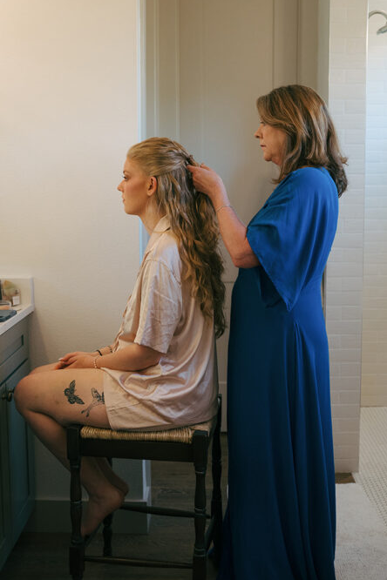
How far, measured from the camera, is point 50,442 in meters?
2.16

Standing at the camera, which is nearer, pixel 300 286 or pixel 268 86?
pixel 300 286

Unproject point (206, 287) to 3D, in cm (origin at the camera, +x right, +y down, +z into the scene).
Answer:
(4, -1, 205)

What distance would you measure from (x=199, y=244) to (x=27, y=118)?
2.84ft

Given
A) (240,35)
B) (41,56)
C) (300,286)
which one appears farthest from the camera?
(240,35)

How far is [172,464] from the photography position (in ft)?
11.0

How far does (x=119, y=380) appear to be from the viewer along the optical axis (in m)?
2.06

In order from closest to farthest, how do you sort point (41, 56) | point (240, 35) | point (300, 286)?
point (300, 286) < point (41, 56) < point (240, 35)

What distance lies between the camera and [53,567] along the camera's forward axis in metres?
2.43

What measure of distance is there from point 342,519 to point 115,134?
5.64 ft

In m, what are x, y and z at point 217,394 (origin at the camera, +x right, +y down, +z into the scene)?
(0.08, 0.33, 2.23)

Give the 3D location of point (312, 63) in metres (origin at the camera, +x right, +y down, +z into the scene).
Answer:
(0.60, -1.14, 3.48)

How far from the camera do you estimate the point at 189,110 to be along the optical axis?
3.61 m

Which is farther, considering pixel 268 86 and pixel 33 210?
pixel 268 86

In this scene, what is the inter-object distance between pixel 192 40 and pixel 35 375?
2150 mm

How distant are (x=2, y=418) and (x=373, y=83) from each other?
2.83 metres

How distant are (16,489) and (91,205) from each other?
1.01 m

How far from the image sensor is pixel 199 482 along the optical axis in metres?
2.01

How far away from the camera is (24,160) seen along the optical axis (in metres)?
2.50

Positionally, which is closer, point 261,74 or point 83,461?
point 83,461

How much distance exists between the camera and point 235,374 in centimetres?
215

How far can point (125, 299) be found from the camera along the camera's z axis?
8.42 feet

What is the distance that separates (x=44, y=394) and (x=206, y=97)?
2.06 metres
